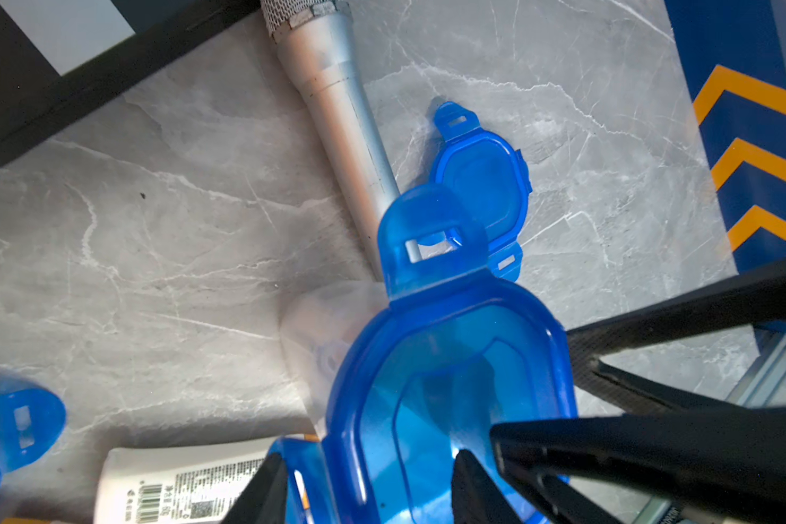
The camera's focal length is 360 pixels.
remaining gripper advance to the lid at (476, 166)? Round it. 20 cm
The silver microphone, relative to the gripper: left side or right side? Left
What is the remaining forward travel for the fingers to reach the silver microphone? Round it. 15 cm
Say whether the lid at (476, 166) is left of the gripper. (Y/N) N
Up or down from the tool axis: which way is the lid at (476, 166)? Up
